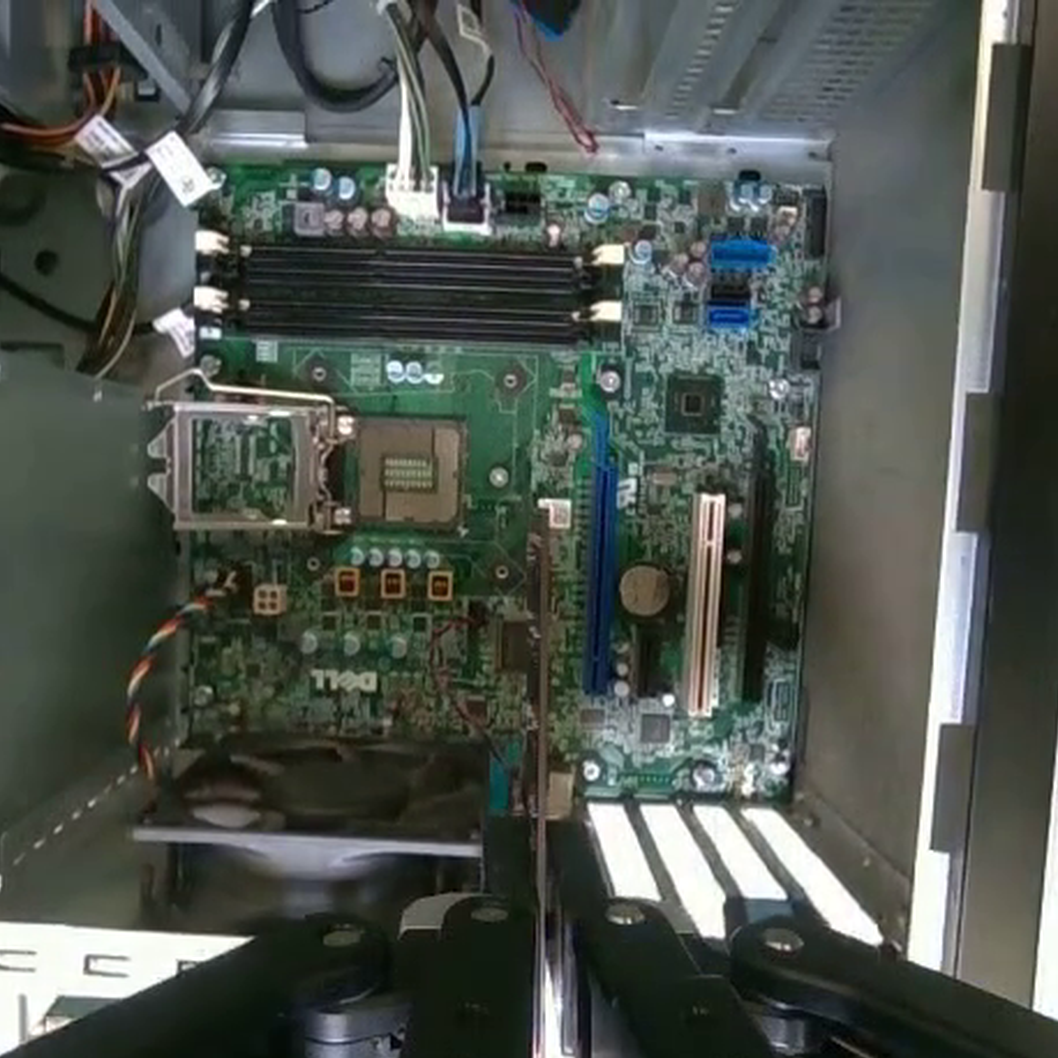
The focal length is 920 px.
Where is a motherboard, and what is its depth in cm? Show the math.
Location: (495, 451)
Opposite edges: (162, 451), (812, 492)
Apparent size = √((812 − 162)² + (492 − 451)²) = 651 px
Real size ≈ 25.0 cm
Distance from the camera = focal length × real size / apparent size = 920 × 25.0 / 651 = 35.3 cm
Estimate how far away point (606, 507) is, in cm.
35.2
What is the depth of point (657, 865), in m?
0.307
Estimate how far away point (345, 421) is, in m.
0.359
